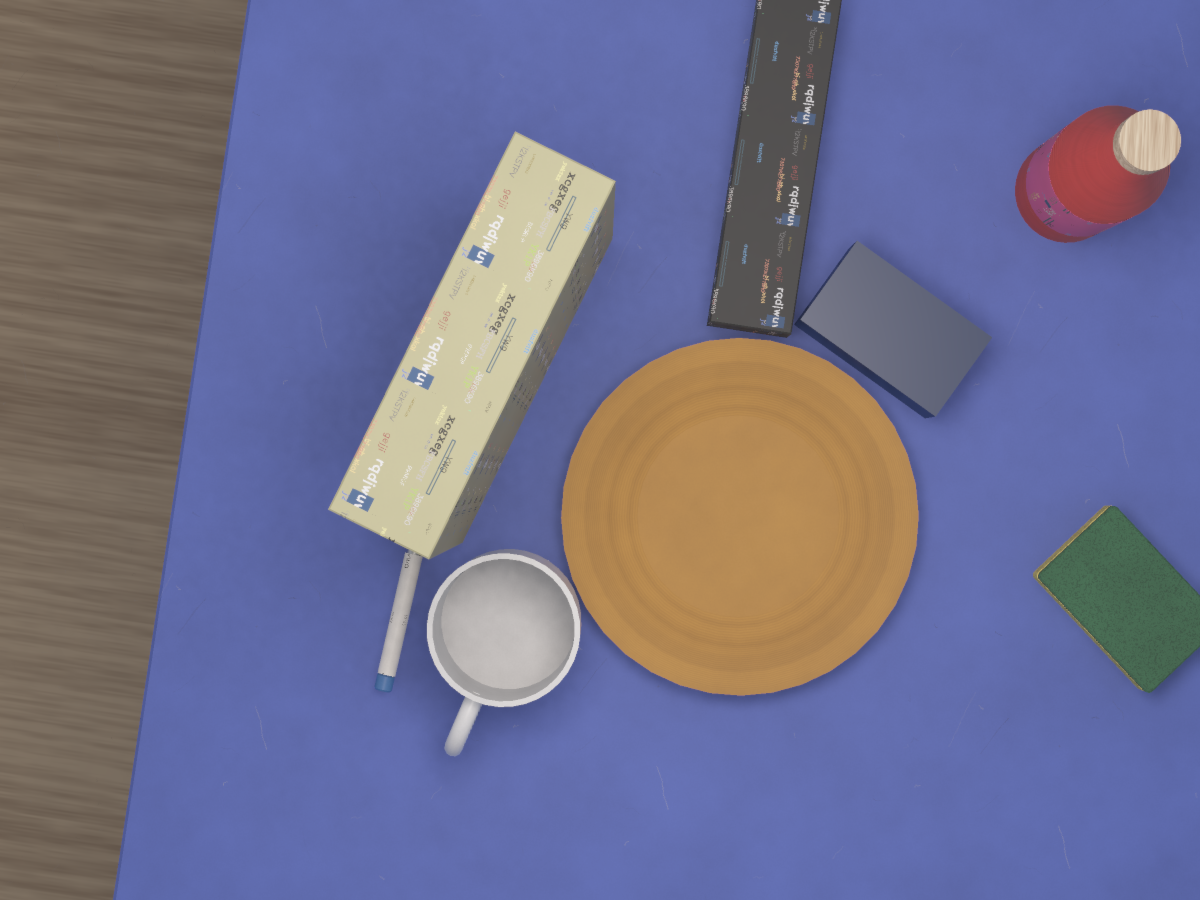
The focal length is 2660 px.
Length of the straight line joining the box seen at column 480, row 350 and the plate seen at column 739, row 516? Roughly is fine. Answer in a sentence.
That's roughly 0.3 m.
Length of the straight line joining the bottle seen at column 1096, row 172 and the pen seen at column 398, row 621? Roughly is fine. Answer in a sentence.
That's roughly 0.5 m.
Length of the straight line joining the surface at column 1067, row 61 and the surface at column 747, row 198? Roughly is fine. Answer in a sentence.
That's roughly 0.2 m.
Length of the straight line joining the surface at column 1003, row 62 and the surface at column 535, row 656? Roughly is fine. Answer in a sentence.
That's roughly 0.4 m.
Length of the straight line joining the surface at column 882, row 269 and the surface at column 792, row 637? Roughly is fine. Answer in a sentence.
That's roughly 0.2 m.
